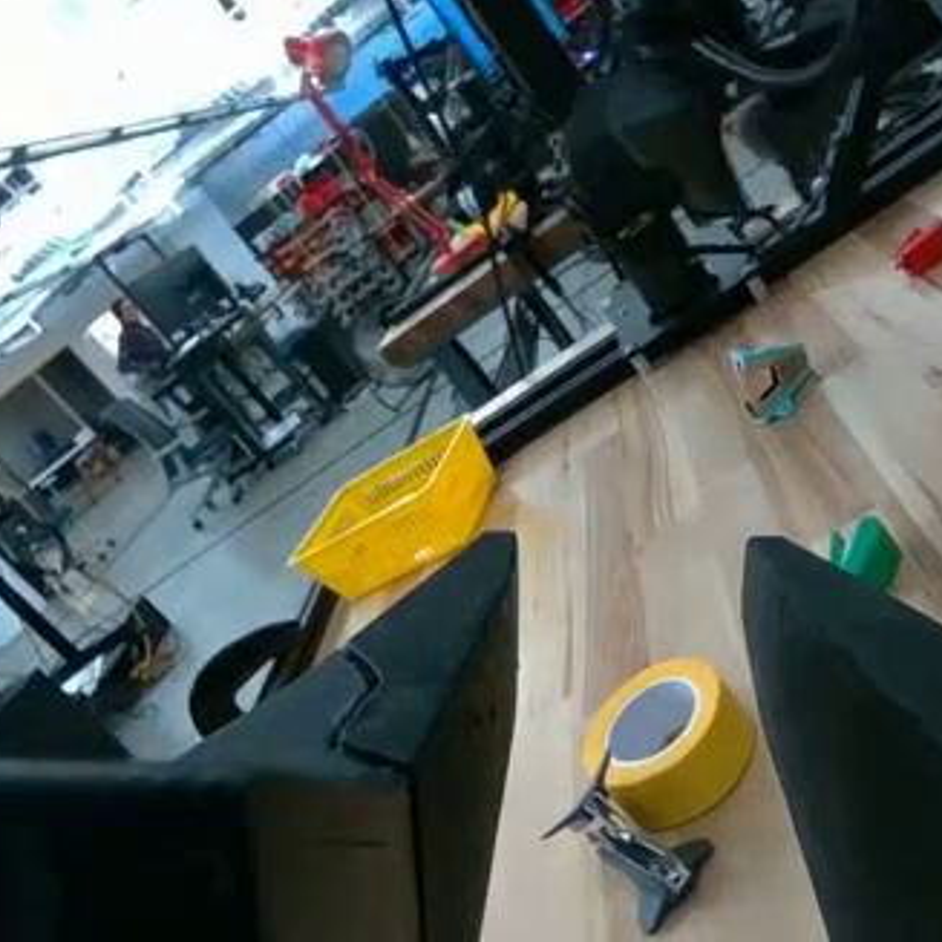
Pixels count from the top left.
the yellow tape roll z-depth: 34.9 centimetres
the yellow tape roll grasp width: 5.6 centimetres
